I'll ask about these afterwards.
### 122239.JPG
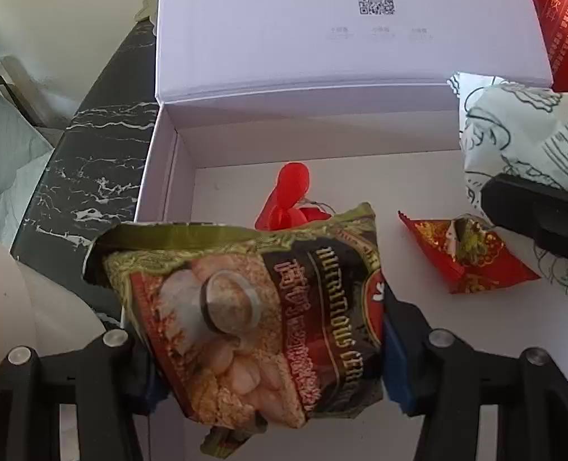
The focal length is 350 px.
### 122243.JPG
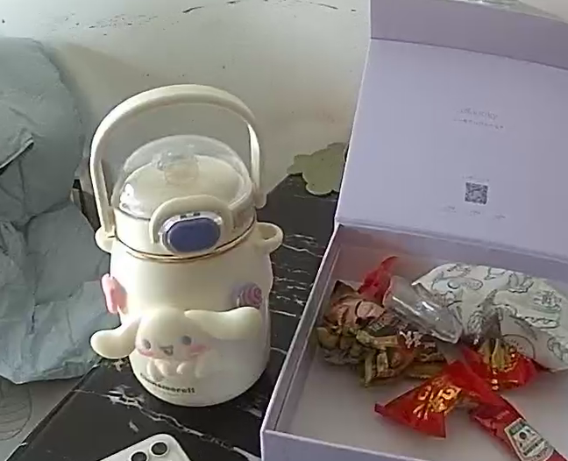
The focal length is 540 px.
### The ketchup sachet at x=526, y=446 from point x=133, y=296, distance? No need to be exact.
10 inches

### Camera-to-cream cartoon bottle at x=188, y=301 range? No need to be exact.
11 inches

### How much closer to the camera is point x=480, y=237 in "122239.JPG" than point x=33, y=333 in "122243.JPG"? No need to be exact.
23 inches

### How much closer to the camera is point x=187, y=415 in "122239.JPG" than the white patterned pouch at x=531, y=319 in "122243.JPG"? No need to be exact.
10 inches

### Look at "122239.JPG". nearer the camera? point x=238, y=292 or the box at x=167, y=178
point x=238, y=292

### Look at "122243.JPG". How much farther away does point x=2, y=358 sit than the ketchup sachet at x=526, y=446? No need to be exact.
15 inches

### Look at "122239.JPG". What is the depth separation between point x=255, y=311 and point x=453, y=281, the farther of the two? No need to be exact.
3 inches

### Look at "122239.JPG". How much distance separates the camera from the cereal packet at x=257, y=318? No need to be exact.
3 inches

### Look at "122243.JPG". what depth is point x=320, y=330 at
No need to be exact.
14 inches

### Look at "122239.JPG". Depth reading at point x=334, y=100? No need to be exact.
6 inches

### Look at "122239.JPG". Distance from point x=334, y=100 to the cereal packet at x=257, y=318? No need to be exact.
5 inches

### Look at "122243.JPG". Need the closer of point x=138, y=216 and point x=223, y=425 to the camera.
point x=138, y=216

